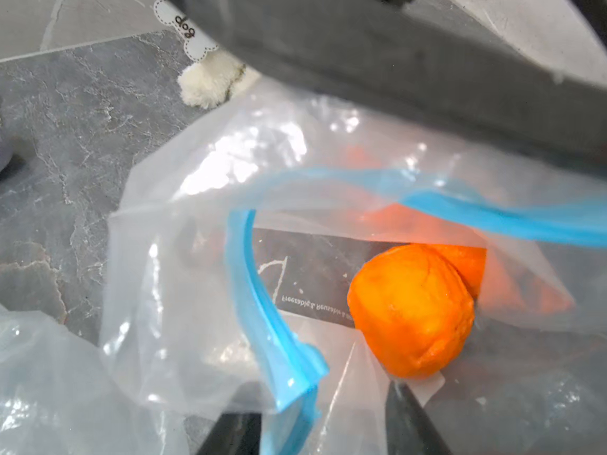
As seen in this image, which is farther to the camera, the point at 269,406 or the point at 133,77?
the point at 133,77

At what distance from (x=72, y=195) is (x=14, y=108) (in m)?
0.140

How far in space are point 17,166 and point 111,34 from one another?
0.218m

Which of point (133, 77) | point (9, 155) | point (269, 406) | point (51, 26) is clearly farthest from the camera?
point (51, 26)

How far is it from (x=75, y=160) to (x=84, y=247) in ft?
0.301

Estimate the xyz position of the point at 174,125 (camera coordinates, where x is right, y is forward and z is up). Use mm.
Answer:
(-125, 350, 95)

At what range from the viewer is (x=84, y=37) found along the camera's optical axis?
456mm

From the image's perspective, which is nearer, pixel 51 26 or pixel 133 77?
pixel 133 77

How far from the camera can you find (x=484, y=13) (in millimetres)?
468

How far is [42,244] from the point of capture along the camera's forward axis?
0.927 feet

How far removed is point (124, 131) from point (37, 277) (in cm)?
14.3

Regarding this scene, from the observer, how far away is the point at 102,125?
1.151 feet

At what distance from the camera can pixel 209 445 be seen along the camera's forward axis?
7.8 centimetres

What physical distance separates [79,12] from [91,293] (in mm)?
392

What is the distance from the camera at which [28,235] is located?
28.7 cm

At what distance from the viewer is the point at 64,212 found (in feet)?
0.977

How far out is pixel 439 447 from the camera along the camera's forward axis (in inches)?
2.72

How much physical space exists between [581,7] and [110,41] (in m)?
0.496

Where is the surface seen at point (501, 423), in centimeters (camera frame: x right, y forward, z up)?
(12.0, 21.5, -10.9)

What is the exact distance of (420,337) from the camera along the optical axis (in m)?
0.171

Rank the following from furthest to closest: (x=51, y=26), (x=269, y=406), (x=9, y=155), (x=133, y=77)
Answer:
(x=51, y=26) > (x=133, y=77) > (x=9, y=155) > (x=269, y=406)

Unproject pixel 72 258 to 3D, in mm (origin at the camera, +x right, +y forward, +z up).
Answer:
(-168, 277, -19)
